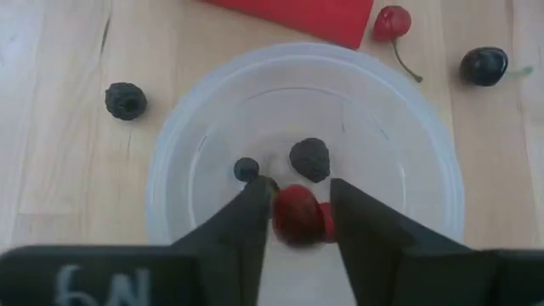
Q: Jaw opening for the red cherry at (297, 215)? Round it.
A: 2 cm.
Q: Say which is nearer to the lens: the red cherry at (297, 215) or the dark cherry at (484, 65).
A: The red cherry.
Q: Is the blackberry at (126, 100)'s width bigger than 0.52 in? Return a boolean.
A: True
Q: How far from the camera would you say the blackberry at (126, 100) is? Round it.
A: 17 cm.
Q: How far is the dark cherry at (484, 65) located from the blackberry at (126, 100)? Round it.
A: 23 cm.
